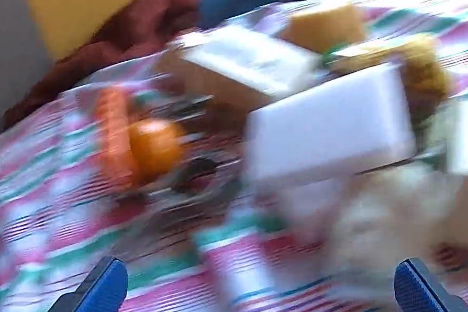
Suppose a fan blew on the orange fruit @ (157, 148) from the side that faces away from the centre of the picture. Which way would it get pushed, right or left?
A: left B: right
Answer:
B
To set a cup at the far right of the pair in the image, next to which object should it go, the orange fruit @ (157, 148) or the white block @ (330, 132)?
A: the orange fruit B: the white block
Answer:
B
